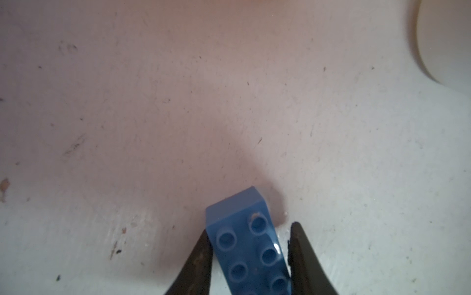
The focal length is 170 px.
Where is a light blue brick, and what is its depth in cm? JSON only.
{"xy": [239, 224], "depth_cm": 8.0}
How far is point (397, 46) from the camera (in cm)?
10.8
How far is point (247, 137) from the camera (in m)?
0.096
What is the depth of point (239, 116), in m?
0.094
